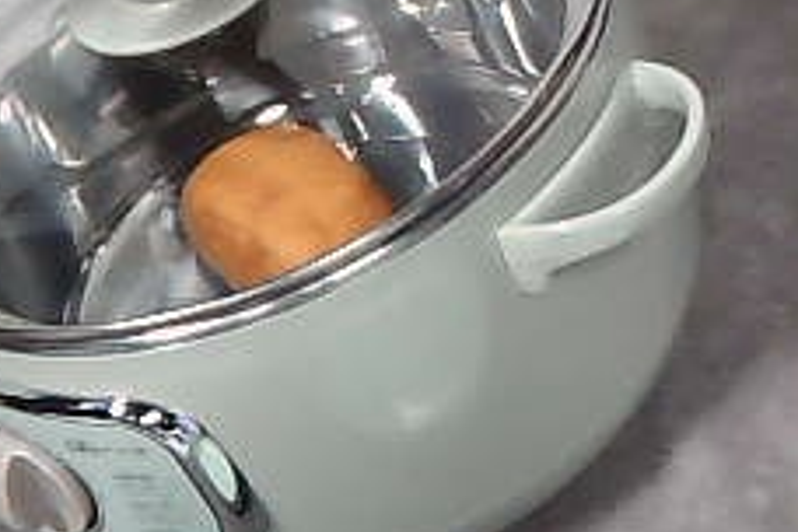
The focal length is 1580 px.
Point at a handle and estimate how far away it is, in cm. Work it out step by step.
Location: (537, 243)
Edge pixels: (531, 291), (693, 85)
Apparent size = √((693 - 531)² + (291 - 85)²) = 262 px
Real size ≈ 7.1 cm
Distance = focal length · real size / apparent size = 1580 · 7.1 / 262 = 42.8 cm
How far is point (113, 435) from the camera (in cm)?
41.8
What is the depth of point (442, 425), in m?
0.432
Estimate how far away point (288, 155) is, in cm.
49.9
